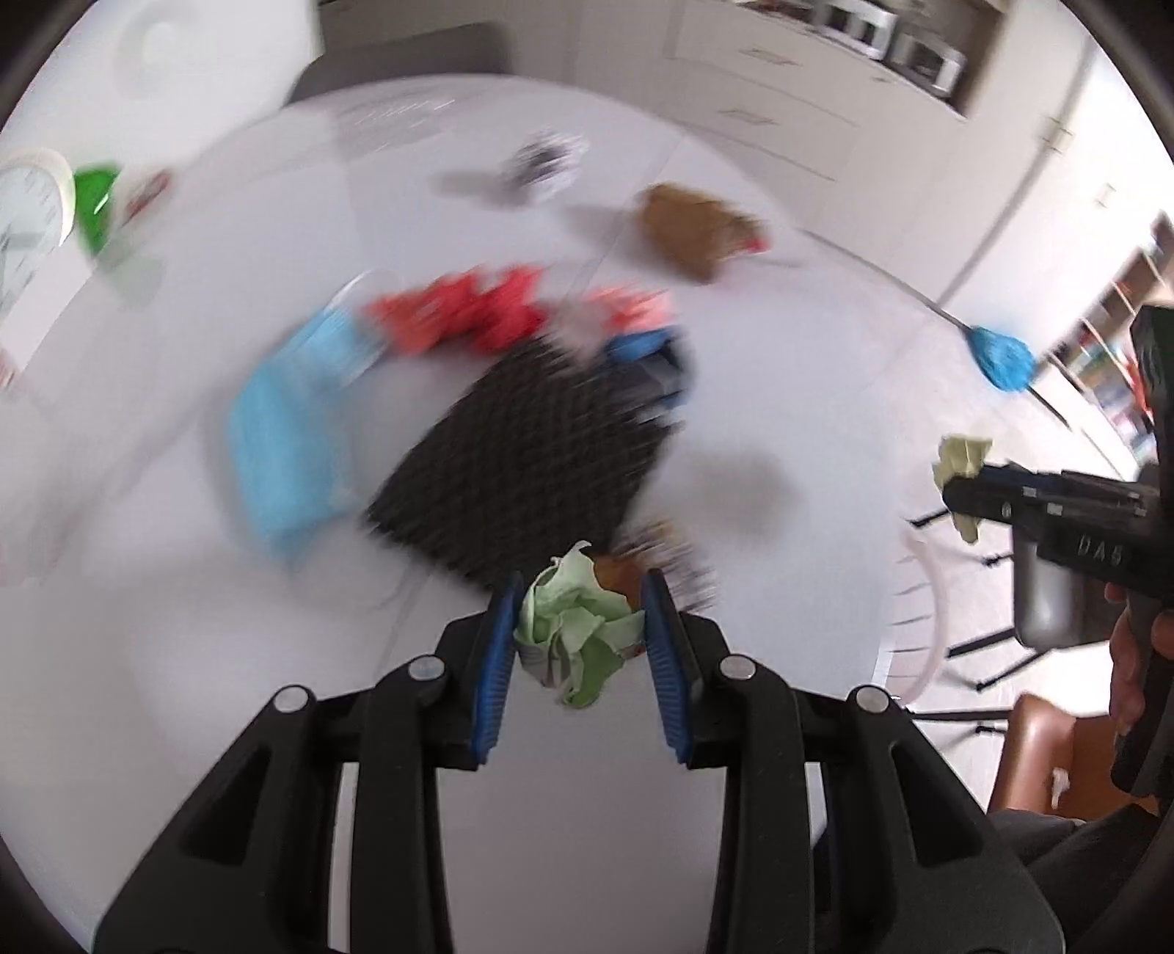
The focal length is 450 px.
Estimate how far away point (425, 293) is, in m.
0.222
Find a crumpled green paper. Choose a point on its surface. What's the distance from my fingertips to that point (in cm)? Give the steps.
Where the fingertips would meet: pixel (577, 598), depth ≈ 13.1 cm
Crumpled green paper: pixel (577, 635), depth ≈ 10.1 cm
Ahead = object depth - fingertip depth = 10.1 - 13.1 = -3.0 cm
Right of the fingertips ≈ 0.0 cm
Down from the fingertips ≈ 0.1 cm
Straight-line distance = sqrt(ahead^2 + right^2 + down^2) = sqrt((-3.0)^2 + 0.0^2 + 0.1^2) = 3.0 cm
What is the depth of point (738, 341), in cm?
27.0
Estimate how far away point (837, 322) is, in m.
0.296
